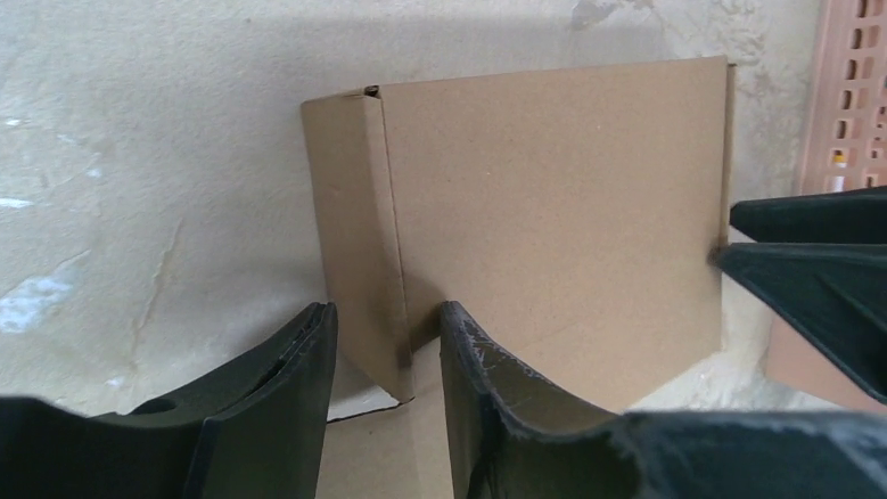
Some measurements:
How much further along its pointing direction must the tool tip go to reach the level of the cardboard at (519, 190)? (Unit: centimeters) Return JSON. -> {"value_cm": 3.3}
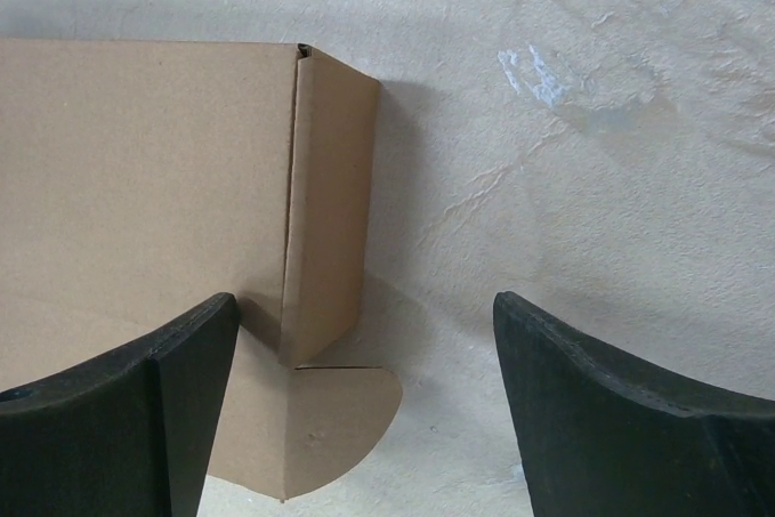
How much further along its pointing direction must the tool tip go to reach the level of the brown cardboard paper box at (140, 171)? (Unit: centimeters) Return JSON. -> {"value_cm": 3.5}
